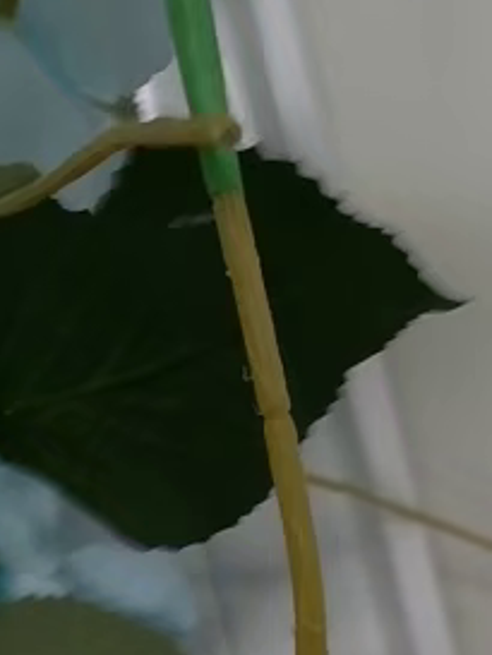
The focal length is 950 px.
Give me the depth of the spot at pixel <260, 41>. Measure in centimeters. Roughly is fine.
33 cm.
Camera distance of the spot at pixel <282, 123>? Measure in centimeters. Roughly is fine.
32 cm.
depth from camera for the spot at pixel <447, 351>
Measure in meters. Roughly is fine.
0.35 m.
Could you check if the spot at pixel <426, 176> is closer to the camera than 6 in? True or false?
False.
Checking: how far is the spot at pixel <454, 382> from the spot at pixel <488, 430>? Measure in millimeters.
22 mm.
